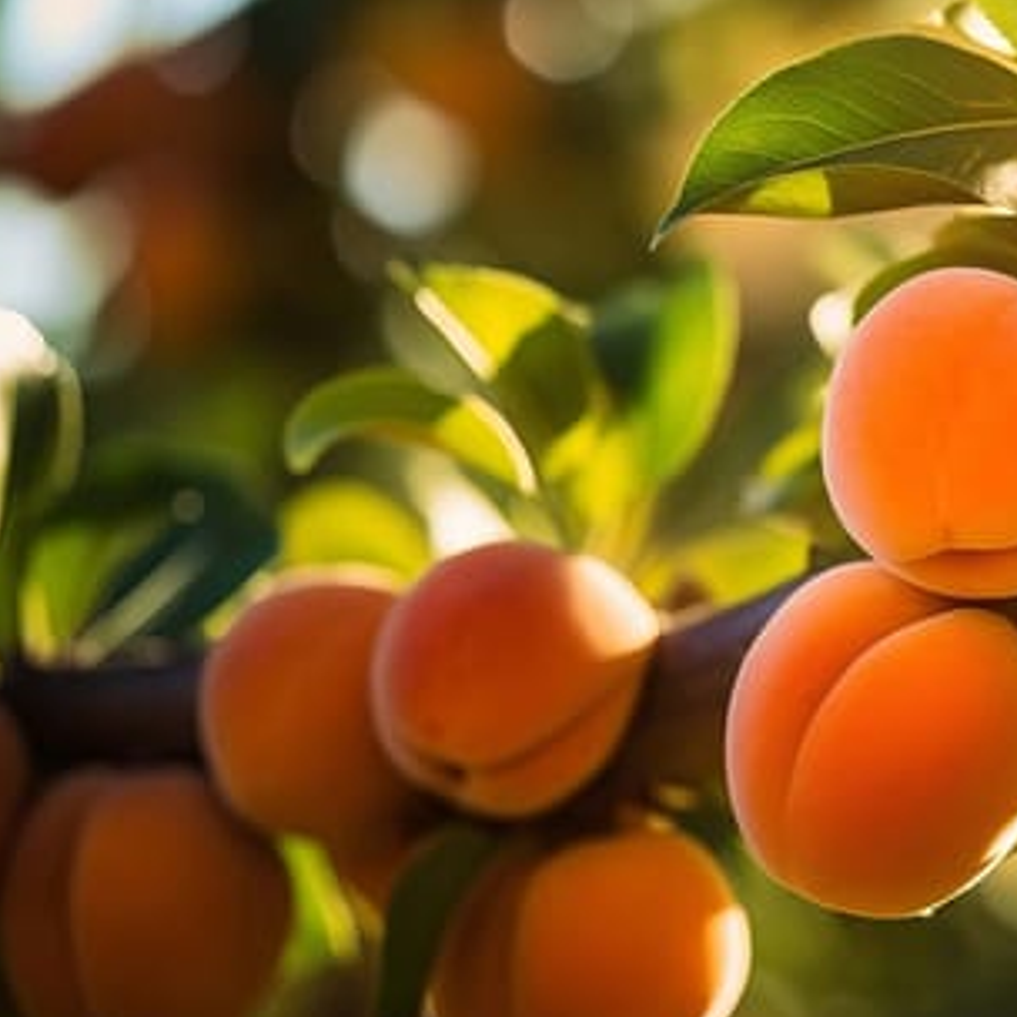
<question>Give me the depth of the yellow-orange fruit at column 884, row 744. In millimeters, please. Format: JSON</question>
<answer>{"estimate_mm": 539}</answer>
